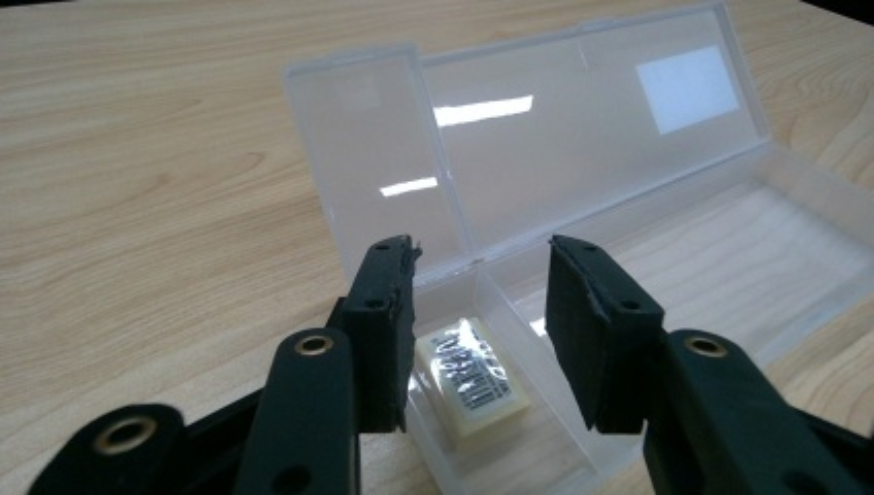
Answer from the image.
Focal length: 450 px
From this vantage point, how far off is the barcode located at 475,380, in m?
about 0.127 meters
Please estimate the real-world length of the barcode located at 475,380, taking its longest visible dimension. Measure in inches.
about 0.9 inches
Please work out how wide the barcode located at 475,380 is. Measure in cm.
about 1.6 centimeters
